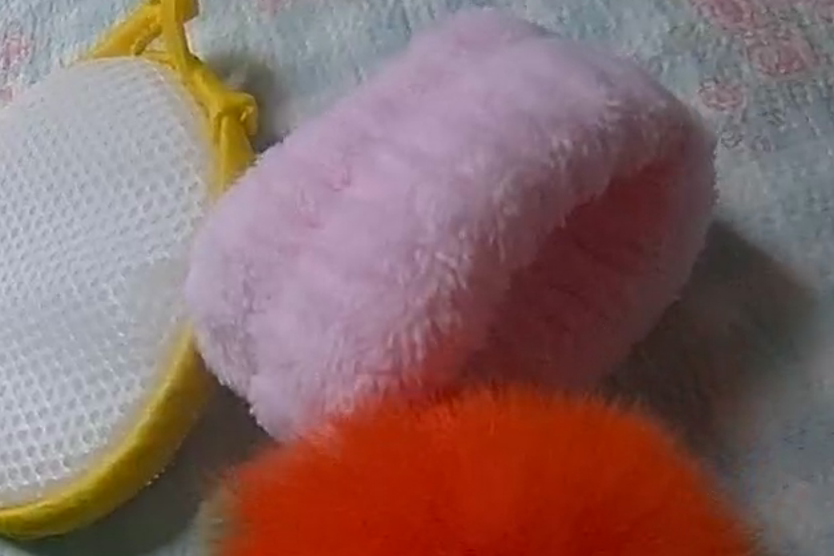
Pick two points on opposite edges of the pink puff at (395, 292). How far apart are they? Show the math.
Real size ≈ 7.1 cm
Endpoints: (250, 404), (662, 89)
Size in the image = √((662 - 250)² + (404 - 89)²) = 519 px
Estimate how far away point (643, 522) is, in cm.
7.8
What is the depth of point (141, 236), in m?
0.14
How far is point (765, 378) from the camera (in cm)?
12.7
